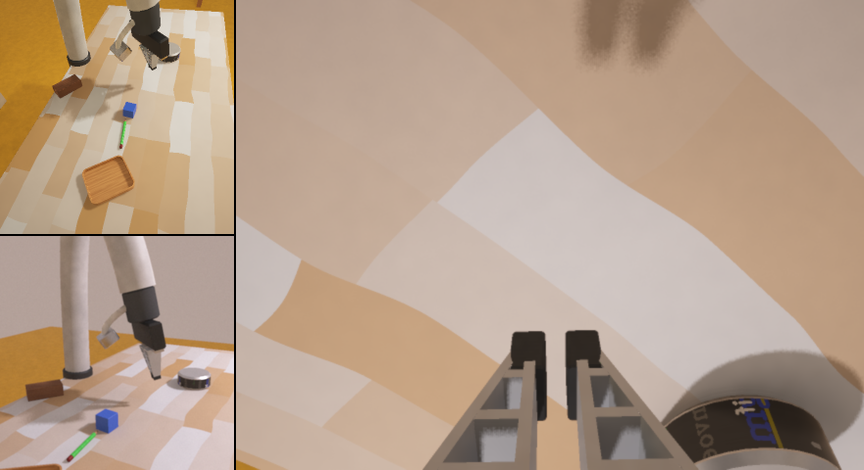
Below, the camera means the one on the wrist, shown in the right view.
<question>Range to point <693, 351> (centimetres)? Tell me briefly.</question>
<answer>21.5 centimetres, roughly.</answer>
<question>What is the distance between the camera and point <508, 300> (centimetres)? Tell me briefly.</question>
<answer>Looks like 20.3 centimetres.</answer>
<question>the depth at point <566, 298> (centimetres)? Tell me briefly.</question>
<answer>Somewhere near 20.1 centimetres.</answer>
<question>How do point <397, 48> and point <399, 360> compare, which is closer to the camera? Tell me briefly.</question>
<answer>It's point <397, 48>.</answer>
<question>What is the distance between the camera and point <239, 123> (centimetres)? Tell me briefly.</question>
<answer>It's roughly 16.3 centimetres from the lens.</answer>
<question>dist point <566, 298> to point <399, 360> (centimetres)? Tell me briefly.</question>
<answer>That's roughly 8.9 centimetres.</answer>
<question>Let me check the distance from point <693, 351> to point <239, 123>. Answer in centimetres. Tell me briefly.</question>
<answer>19.9 centimetres or so.</answer>
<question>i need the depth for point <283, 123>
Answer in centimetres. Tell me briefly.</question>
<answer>About 16.2 centimetres from the camera.</answer>
